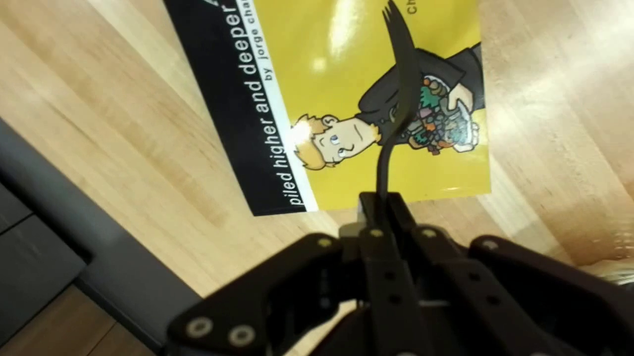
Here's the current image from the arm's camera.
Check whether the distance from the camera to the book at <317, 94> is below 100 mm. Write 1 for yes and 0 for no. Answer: 0
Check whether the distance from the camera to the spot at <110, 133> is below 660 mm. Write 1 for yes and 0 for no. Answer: 1
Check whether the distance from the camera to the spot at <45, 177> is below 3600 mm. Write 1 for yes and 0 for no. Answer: 1
